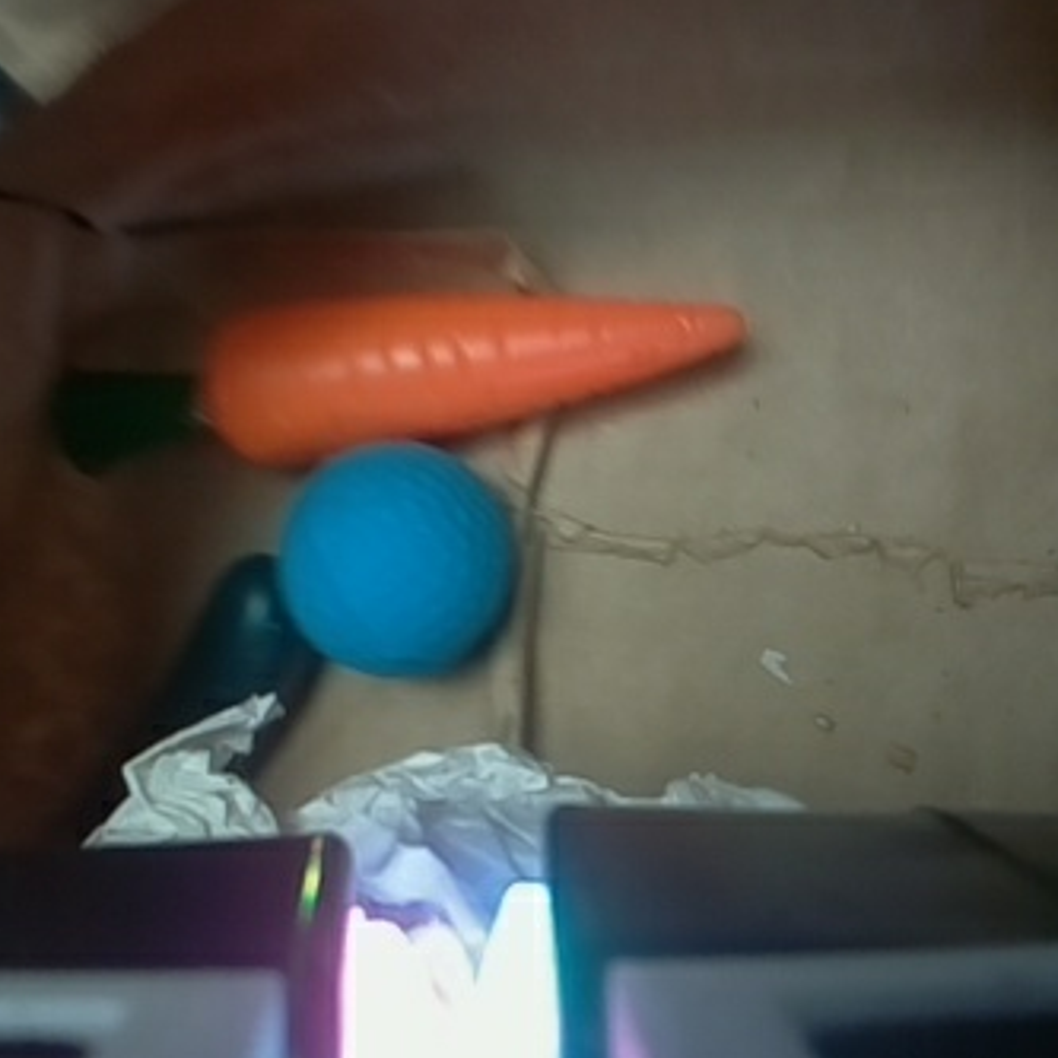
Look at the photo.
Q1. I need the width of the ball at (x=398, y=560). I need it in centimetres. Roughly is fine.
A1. About 4cm.

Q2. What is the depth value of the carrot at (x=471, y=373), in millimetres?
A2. About 176mm.

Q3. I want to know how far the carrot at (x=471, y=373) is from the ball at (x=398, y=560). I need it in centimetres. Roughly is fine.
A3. About 4cm.

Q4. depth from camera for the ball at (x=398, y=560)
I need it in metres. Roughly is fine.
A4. About 0.16m.

